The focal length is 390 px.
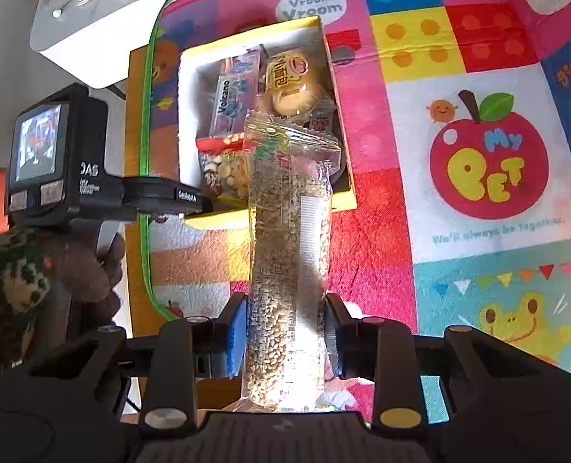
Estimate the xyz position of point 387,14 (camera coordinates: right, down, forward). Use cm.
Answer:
(12.1, -25.1, 40.6)

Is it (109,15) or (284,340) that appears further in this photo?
(109,15)

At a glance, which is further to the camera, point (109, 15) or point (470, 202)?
point (109, 15)

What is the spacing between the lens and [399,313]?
1.201ft

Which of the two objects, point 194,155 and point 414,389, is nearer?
point 414,389

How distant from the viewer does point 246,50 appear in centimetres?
39.0

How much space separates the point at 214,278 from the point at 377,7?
14.32 inches

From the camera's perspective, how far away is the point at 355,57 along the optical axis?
0.409 m

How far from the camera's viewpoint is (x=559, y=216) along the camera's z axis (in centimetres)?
32.5

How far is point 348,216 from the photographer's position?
390 millimetres

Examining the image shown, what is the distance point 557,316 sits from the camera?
31.1cm

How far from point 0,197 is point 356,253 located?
3.155 ft

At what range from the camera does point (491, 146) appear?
0.359 m

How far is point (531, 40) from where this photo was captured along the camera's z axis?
34.8 centimetres

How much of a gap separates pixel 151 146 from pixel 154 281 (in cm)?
16.4

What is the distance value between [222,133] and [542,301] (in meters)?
0.344

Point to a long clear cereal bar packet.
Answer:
(286,253)

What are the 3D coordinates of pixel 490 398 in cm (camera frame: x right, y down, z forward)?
(3.6, 3.0, 5.9)
